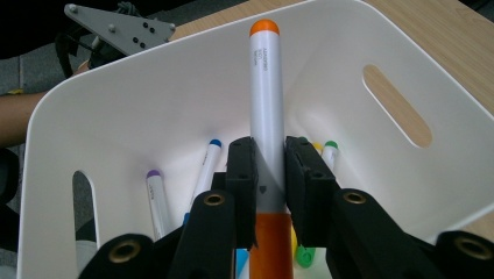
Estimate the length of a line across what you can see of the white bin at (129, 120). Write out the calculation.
Actual size ≈ 27.0 cm
Opposite edges: (27, 156), (483, 109)
Size in the image = √((483 - 27)² + (156 - 109)²) = 458 px
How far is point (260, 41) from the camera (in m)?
0.11
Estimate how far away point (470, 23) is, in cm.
37.8
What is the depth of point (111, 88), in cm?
19.3
